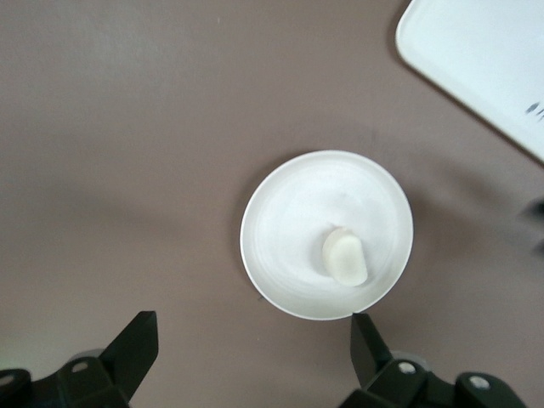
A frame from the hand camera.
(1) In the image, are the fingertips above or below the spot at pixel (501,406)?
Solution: In the image, the fingertips are above the spot at pixel (501,406).
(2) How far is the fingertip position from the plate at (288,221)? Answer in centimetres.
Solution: Looks like 22.9 cm.
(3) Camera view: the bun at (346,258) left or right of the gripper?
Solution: Should be right.
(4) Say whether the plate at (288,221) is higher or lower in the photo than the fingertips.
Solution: The plate at (288,221) is higher in the photo.
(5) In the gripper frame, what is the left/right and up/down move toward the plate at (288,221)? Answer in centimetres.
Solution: It's 2.6 cm to the right and 2.6 cm up.
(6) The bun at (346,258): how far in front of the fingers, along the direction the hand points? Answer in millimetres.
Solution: Estimated 201 mm.
